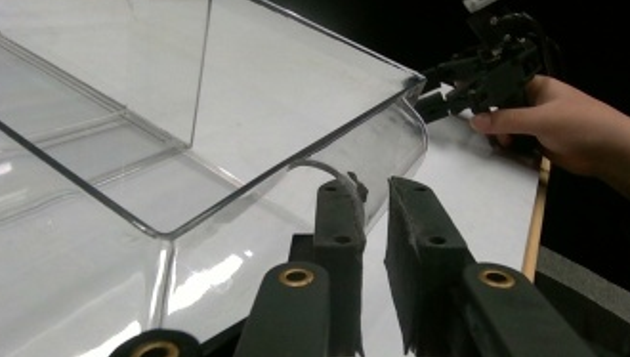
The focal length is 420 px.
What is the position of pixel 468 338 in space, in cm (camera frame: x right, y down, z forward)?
(2.6, 2.7, 6.8)

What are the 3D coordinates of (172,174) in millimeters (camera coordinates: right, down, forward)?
(-81, -2, 240)

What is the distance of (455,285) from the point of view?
2.92 inches

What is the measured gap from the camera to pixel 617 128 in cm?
35.2

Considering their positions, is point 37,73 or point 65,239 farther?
point 37,73

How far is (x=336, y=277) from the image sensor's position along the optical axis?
77 millimetres

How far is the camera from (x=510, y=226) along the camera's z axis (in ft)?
0.977

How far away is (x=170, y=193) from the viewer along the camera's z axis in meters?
0.225

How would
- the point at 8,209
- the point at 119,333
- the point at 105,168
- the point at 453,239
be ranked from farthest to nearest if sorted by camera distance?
1. the point at 105,168
2. the point at 8,209
3. the point at 119,333
4. the point at 453,239

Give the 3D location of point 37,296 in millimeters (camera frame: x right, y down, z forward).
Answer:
(-103, 44, 155)

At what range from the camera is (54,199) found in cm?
19.8

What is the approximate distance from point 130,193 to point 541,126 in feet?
1.121

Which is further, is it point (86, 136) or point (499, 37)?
point (499, 37)

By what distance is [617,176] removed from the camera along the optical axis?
36.4 centimetres

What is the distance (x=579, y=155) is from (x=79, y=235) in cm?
39.6

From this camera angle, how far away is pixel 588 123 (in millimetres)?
358

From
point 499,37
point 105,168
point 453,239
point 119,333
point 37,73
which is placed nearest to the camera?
point 453,239

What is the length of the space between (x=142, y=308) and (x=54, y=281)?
35 millimetres

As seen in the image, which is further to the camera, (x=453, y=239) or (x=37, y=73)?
(x=37, y=73)

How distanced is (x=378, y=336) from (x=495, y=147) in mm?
311

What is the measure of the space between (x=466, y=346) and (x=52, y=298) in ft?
0.499

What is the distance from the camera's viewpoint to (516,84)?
0.371 metres

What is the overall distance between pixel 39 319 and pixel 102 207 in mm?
65
